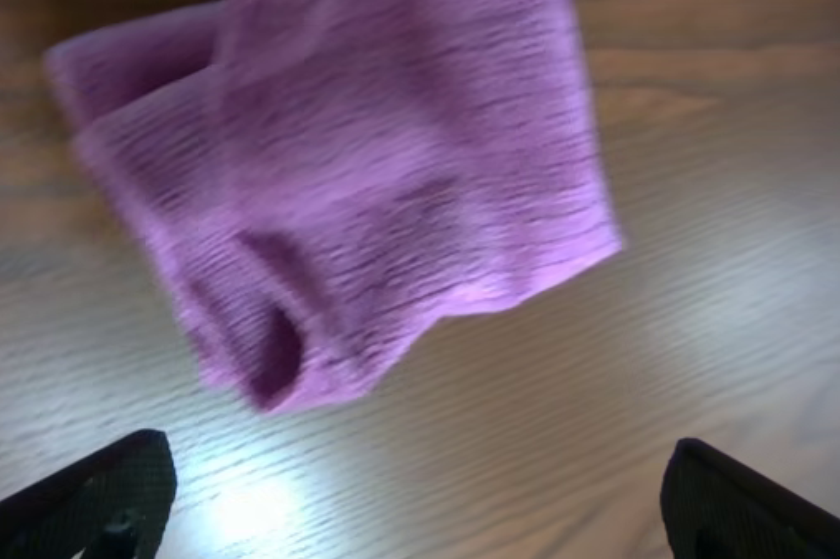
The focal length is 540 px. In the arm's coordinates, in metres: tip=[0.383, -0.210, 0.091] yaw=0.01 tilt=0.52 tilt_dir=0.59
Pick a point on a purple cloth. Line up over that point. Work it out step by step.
Purple cloth: pixel (338, 141)
Going straight down, the gripper lands at: (331, 377)
Gap right in the image: about 0.008 m
Gap up in the image: about 0.059 m
Image right, in the arm's axes = (cos(yaw), sin(yaw)) = (cos(0.01), sin(0.01)) = (1.000, 0.010)
Image up, in the arm's axes = (-sin(yaw), cos(yaw)) = (-0.010, 1.000)
Move = gap right * image right + gap up * image up = 0.008 * (1.000, 0.010) + 0.059 * (-0.010, 1.000) = (0.007, 0.059) m
New position = tip + move = (0.383, -0.210) + (0.007, 0.059) = (0.390, -0.151) m
Length of the move = sqrt(0.007^2 + 0.059^2) = 0.059 m
Lined up to begin with (within 0.02 m)? 0.059 >= 0.02, so no
